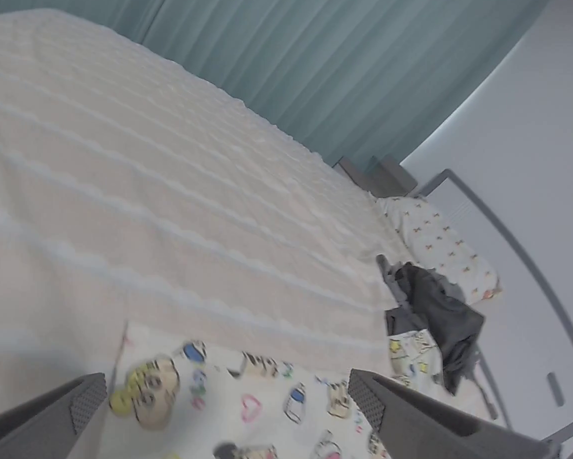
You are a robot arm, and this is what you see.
which is nearer, the spot at column 368, row 210 or the spot at column 168, row 344 The spot at column 168, row 344 is in front.
In this picture, how far from the camera is the spot at column 19, row 141? (in cm) 16.6 centimeters from the camera.
whats closer to the camera the spot at column 456, row 256 or the spot at column 216, row 251 Looks like the spot at column 216, row 251.
Tell me how far into the scene the spot at column 359, row 98 sits, measured from the camera. (in cm) Estimated at 138.7 centimeters.
I want to know how far the spot at column 347, row 110 is from the spot at column 456, row 256. (in cm) Estimated: 93.7 centimeters.
